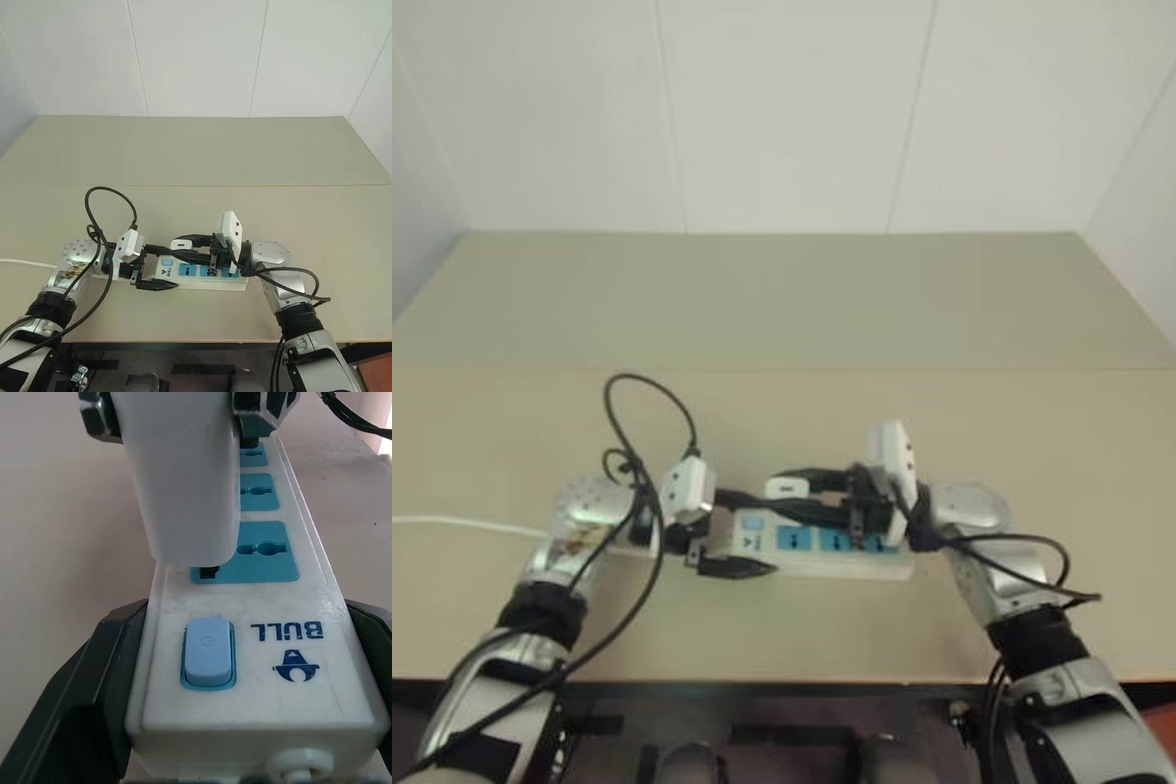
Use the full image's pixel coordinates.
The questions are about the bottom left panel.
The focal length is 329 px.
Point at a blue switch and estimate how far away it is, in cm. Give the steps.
Position in the image: (208, 653)
Edge pixels: (183, 653), (232, 653)
Apparent size = 232 - 183 = 49 px
True size ≈ 1.1 cm
Distance = focal length · true size / apparent size = 329 · 1.1 / 49 = 7.4 cm
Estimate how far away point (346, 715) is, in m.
0.067
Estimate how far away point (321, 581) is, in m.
0.097
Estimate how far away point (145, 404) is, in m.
0.058
